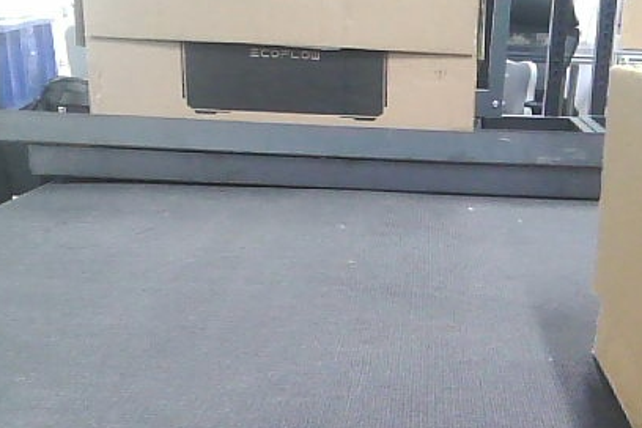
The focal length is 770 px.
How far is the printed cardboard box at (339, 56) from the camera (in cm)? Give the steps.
Physical size ≈ 50.5 cm
Opposite edges: (90, 56), (475, 56)
Size in pixels = 475 − 90 = 385 px
Depth = focal length × physical size ÷ size in pixels = 770 × 50.5 ÷ 385 = 101.0 cm
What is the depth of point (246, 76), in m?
1.030
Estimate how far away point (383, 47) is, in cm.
100.9
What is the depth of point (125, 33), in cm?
101.3
